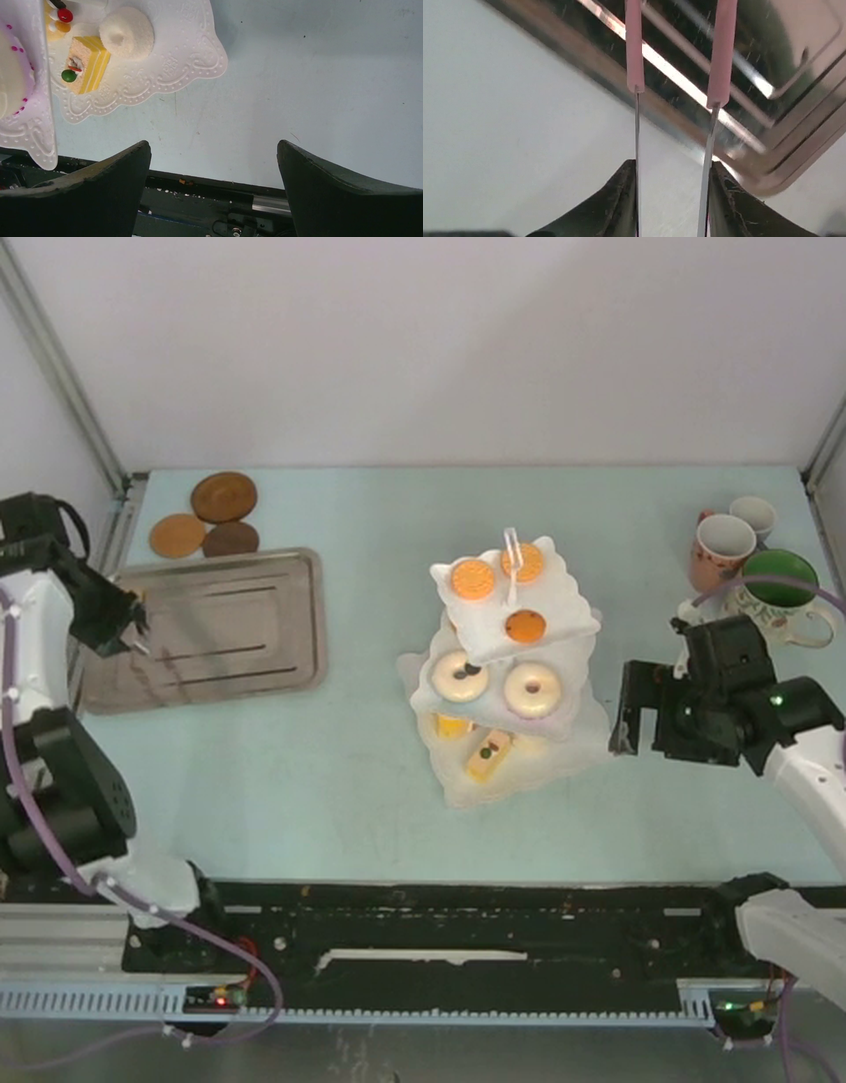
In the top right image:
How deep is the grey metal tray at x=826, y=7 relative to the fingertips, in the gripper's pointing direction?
18.8 centimeters
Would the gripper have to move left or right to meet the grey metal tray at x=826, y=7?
Right
